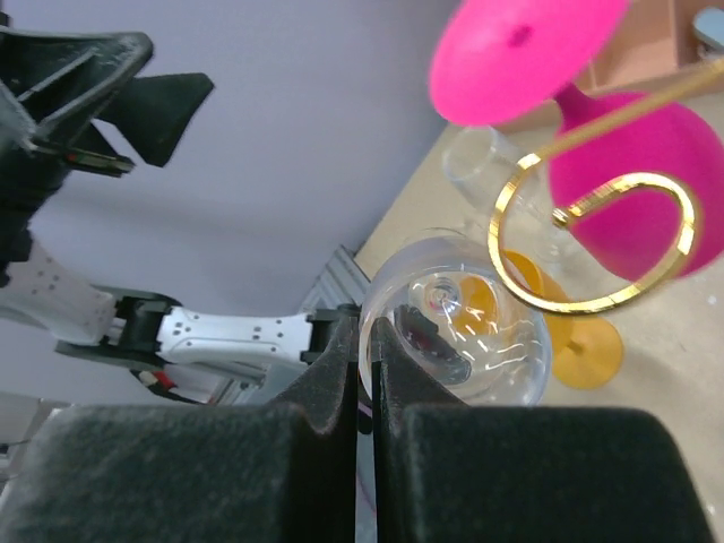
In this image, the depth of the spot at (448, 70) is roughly 7 inches.
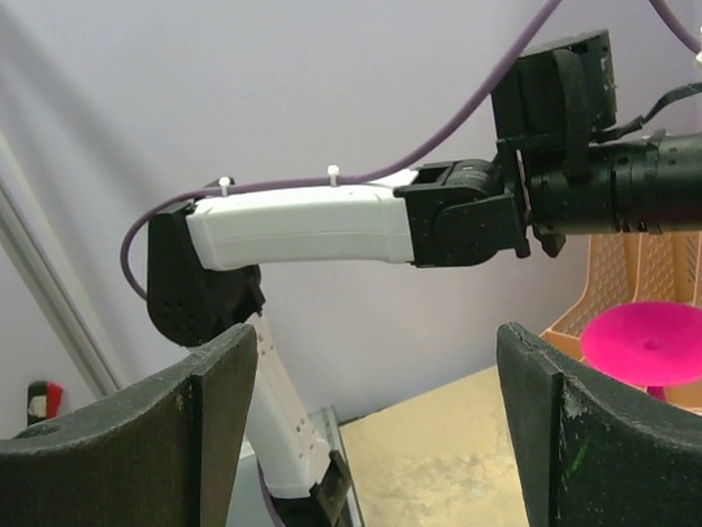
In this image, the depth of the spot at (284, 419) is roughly 19 inches.
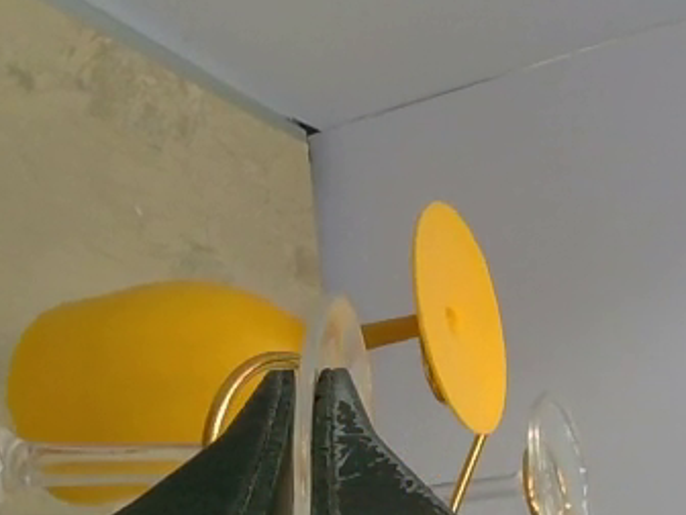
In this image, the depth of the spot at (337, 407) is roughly 5 inches.
